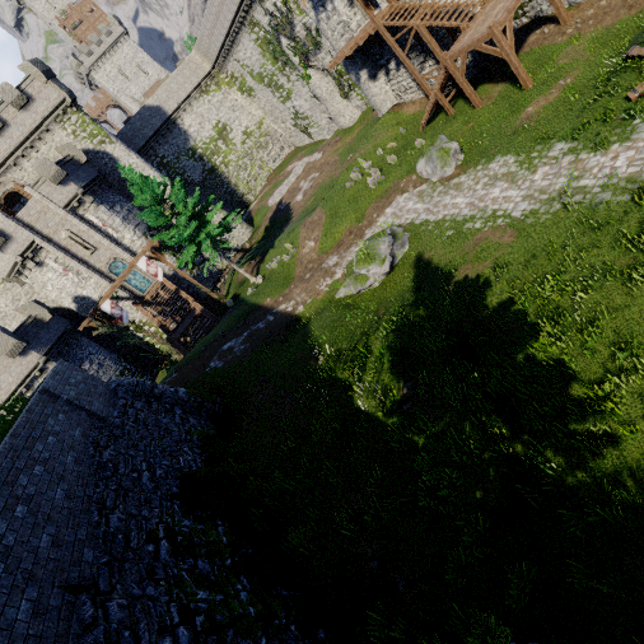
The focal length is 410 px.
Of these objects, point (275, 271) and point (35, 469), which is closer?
point (35, 469)

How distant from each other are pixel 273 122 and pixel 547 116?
140ft

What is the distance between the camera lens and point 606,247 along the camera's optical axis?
9.96 m

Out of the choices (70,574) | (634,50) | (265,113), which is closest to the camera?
(70,574)

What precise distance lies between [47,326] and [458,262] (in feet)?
108

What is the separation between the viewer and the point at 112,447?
11.8m

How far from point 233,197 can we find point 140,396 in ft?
128

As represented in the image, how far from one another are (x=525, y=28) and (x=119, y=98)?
3038 inches

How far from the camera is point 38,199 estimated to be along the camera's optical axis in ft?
111

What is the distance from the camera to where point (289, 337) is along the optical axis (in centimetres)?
1990

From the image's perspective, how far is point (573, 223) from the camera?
36.9ft

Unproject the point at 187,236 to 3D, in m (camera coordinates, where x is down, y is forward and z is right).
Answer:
(-5.87, 27.52, -8.92)

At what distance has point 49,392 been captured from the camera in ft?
41.5

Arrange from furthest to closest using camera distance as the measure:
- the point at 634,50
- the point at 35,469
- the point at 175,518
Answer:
the point at 634,50, the point at 175,518, the point at 35,469

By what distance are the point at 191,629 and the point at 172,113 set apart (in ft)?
168

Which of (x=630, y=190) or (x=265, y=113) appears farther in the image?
(x=265, y=113)

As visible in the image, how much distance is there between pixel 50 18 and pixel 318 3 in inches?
2865

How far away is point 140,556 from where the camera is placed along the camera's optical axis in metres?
8.55

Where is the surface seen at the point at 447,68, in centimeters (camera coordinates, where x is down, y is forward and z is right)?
(-1241, 1867, 613)

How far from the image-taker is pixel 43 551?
7.37 metres

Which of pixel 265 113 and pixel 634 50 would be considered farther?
pixel 265 113

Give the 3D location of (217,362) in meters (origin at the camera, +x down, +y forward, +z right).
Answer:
(2.01, 22.05, -5.46)

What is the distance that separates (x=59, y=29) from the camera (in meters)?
72.1
